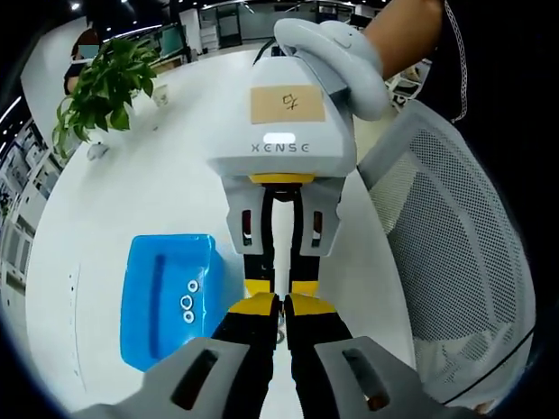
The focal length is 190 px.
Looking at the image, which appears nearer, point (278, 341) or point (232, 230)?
point (232, 230)

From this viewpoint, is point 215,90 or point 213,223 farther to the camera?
point 215,90

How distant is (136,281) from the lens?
0.176 meters

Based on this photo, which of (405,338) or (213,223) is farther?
(213,223)

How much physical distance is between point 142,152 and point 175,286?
373 millimetres

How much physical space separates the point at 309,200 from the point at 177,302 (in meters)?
0.207

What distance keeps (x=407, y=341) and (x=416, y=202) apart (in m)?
0.218

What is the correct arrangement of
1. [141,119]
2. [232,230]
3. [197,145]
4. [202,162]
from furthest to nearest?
[141,119] > [197,145] > [202,162] > [232,230]

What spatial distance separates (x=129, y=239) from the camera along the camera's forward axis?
249 mm

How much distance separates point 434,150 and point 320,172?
258 mm

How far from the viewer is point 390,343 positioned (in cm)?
15.8

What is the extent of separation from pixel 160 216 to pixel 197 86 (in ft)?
2.156

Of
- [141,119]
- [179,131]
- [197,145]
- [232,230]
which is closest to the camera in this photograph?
[232,230]

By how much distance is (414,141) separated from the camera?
222 mm

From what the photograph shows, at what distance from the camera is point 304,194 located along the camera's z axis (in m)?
0.129

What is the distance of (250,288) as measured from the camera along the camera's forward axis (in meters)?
0.144

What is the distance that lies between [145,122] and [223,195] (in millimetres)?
505

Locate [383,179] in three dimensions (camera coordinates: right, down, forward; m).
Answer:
(0.180, -0.051, 0.291)

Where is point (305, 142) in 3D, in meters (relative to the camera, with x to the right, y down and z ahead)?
(0.008, -0.022, 0.059)

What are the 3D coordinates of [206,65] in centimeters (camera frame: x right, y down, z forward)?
(-47.3, -92.2, 89.1)

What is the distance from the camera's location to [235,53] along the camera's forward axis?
41.73 inches

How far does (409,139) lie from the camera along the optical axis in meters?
0.225

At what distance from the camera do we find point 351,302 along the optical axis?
19.6 cm
